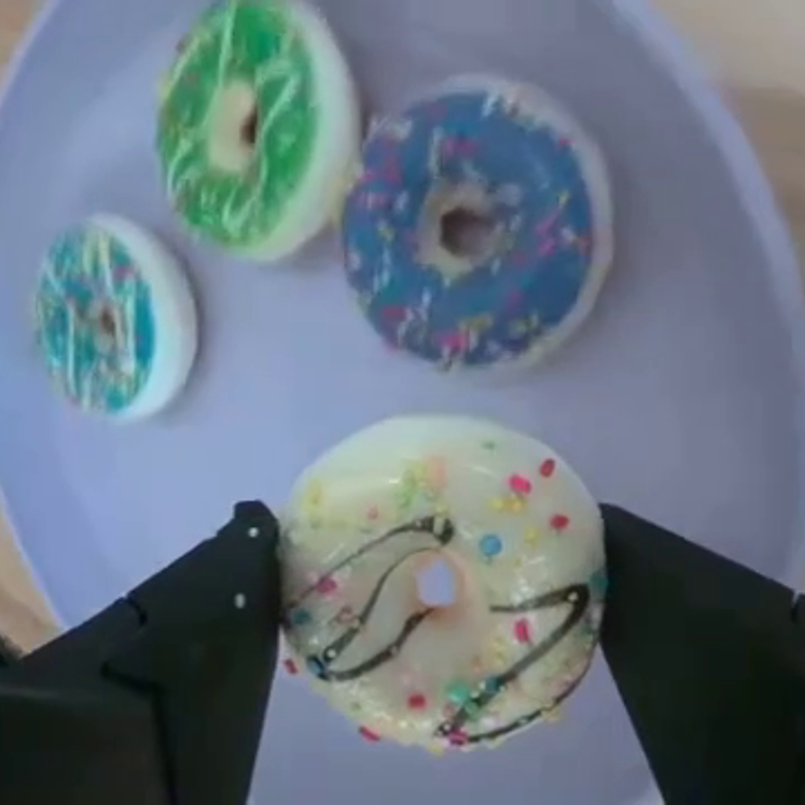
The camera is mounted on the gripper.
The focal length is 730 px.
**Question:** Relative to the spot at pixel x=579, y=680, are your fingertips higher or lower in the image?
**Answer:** Higher.

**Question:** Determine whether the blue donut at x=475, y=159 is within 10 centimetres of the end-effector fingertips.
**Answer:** Yes.

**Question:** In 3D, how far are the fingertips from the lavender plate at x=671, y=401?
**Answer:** Approx. 4.5 centimetres.

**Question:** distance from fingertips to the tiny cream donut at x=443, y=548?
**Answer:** Approx. 1.7 centimetres.

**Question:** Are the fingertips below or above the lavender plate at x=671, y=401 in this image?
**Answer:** Below.

